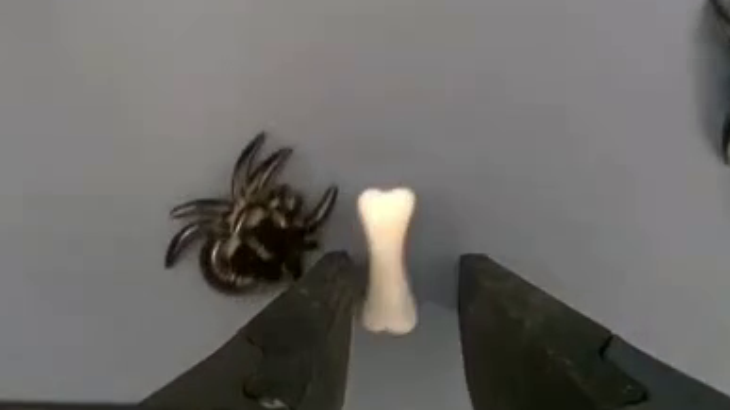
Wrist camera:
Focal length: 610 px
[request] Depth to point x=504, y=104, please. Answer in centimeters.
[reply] 10.8
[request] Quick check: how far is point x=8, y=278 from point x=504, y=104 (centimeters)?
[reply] 9.5
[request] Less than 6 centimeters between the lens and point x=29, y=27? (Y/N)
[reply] N.
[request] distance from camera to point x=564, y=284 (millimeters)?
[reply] 112
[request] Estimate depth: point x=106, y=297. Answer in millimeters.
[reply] 110
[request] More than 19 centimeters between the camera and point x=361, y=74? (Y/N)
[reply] N.
